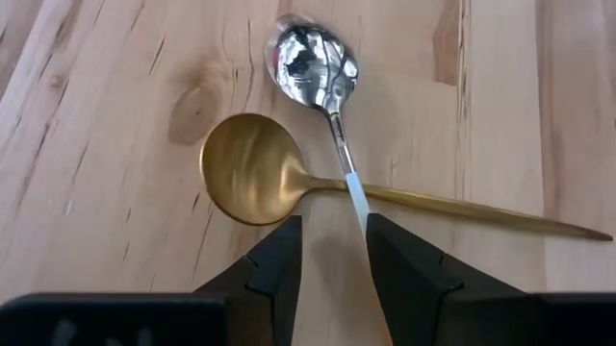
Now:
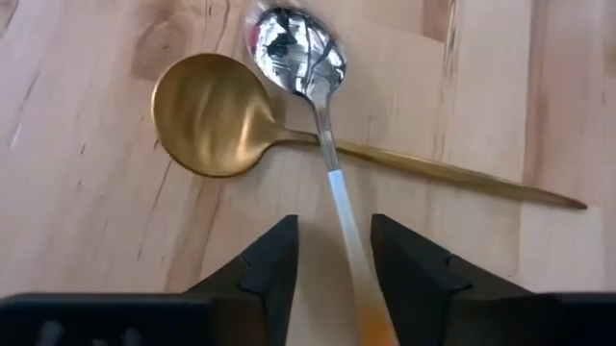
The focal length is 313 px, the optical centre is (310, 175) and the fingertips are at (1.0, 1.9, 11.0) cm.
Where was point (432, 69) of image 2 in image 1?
[448, 114]
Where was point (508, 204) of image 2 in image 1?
[532, 238]
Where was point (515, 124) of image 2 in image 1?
[531, 160]
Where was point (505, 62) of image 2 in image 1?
[515, 102]
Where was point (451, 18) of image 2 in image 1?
[461, 63]
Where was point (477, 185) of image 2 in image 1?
[499, 221]
